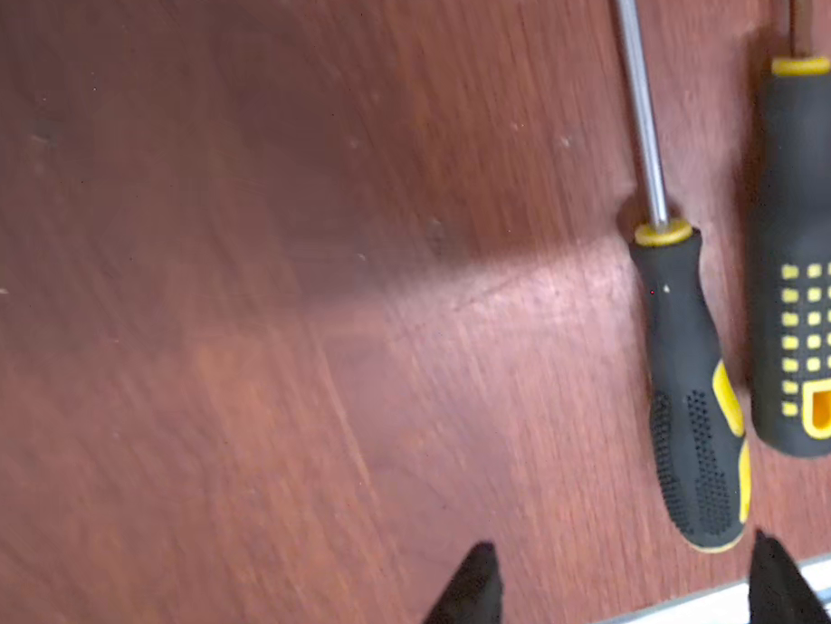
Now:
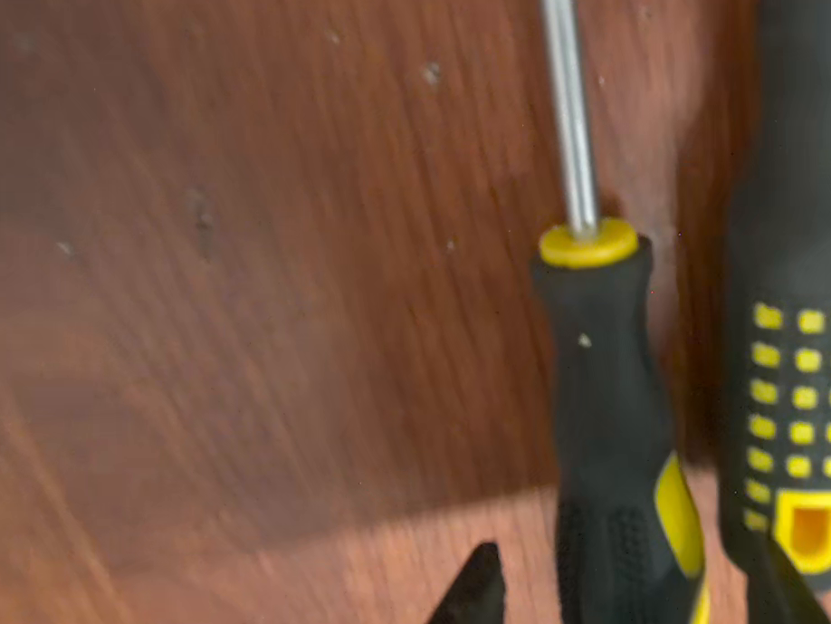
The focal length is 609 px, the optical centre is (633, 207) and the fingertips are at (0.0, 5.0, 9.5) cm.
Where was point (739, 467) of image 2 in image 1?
[777, 373]
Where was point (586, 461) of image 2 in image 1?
[669, 364]
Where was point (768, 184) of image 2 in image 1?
[771, 192]
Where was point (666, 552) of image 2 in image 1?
[722, 418]
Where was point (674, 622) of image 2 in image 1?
[730, 465]
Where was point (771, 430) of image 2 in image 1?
[795, 343]
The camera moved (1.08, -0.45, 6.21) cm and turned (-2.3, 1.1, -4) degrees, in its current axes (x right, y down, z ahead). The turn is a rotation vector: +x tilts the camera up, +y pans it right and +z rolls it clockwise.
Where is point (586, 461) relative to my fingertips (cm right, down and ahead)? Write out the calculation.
Match in image 1: (669, 364)
Lens distortion: small
Corrected for the turn = (669, 364) rotated by (2.3, -1.1, 4) degrees = (647, 340)
Parallax in y = 340 - 461 = -121 px
Pixels from centre = 340 - 207 = 133 px
Depth = (focal length * move down - pixels from centre * move ahead) / parallax = (609 * (-0.45) - 133 * 6.21) / (-121) = (-274.05 - 825.93) / (-121) = -1099.98 / (-121) = 9.1 cm
Right of the camera ~ -0.7 cm
Down from the camera ~ 3.5 cm
From the fingertips = (right, down, depth) - fingertips = (-0.7, 3.5, 9.1) - (0.0, 5.0, 9.5) = (-0.7, -1.5, -0.4) cm
Between the fingers? maybe
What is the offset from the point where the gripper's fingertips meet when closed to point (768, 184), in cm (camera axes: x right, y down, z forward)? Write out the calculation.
Match in image 1: (771, 192)
Lens distortion: small, but non-square pixels can throw off triangulation
Depth by eye ~ 8.4 cm
Right of the camera = (x - centre x) * depth / focal length = (768 - 633) * 8.4 / 609 = 1.9 cm
Down from the camera = (y - centre y) * depth / focal length = (184 - 207) * 8.4 / 609 = -0.3 cm
From the fingertips = (right, down, depth) - fingertips = (1.9, -0.3, 8.4) - (0.0, 5.0, 9.5) = (1.9, -5.3, -1.1) cm
Between the fingers? no
